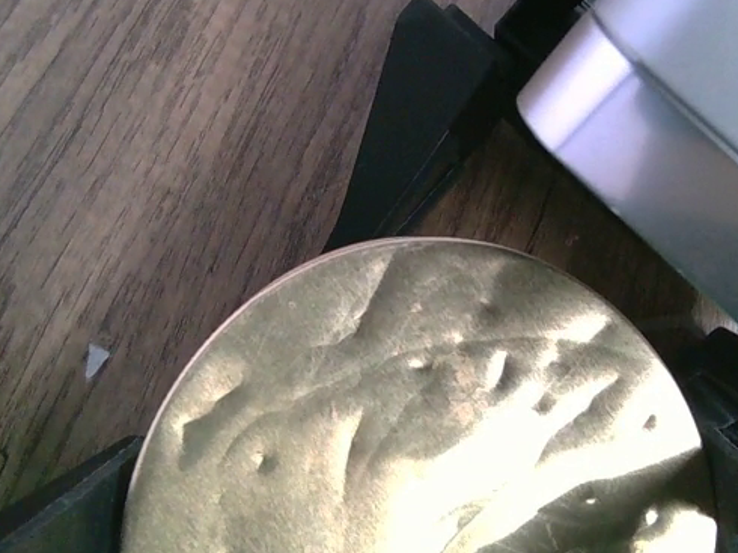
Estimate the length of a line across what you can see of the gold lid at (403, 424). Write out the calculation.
Actual size ≈ 7.5 cm
Edges: (152, 424), (695, 424)
Size in pixels = 695 − 152 = 543 px
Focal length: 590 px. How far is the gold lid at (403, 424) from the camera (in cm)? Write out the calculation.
Distance = focal length × actual size / size in pixels = 590 × 7.5 / 543 = 8.1 cm
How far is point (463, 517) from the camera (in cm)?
7.9
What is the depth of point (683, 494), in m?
0.082
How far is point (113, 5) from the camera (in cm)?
16.3
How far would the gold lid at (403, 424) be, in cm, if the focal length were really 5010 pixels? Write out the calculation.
Distance = focal length × actual size / size in pixels = 5010 × 7.5 / 543 = 69.2 cm
